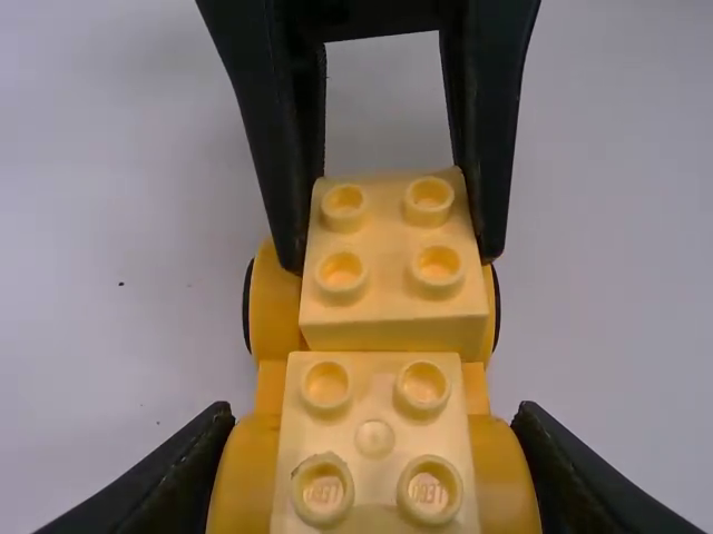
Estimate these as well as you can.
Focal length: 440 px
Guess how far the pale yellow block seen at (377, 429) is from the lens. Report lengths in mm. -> The depth is 71 millimeters.
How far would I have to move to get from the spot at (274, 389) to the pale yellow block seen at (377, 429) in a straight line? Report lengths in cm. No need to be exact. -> approx 3 centimeters
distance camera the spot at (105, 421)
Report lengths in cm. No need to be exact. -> Approximately 11 centimeters.
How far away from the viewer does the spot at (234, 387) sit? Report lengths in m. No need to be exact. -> The camera is 0.11 meters from the spot at (234, 387).
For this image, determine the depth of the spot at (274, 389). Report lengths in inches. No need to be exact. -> Its depth is about 3 inches.
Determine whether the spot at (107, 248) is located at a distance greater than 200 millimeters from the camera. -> No.
